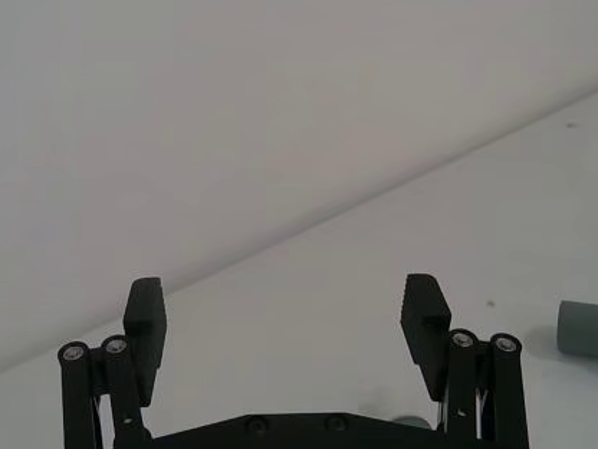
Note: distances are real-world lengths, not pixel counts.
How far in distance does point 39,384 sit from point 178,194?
5.96 inches

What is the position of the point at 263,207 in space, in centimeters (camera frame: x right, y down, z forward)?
(-2.8, -1.3, 44.0)

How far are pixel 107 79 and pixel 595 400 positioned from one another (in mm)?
313

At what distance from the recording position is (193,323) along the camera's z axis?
339 mm

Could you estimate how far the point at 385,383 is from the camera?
29.2cm

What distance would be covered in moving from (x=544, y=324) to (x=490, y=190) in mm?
156

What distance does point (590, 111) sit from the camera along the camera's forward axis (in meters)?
0.58

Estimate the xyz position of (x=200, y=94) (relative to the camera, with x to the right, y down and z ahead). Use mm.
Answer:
(-66, -87, 376)

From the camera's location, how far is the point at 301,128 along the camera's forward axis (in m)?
0.44

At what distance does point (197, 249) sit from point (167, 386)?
0.452 ft

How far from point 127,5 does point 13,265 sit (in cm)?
17.3

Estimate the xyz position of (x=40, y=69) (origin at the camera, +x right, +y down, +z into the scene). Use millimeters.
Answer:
(-145, -87, 308)

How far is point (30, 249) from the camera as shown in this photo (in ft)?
1.13

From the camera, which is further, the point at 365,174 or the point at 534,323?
the point at 365,174

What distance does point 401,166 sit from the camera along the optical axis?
51.5cm

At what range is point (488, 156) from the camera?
50.6cm

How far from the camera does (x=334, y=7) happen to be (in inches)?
16.36

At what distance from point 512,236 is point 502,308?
0.08m

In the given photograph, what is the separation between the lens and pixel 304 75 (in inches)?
16.59

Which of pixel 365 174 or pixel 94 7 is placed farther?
pixel 365 174
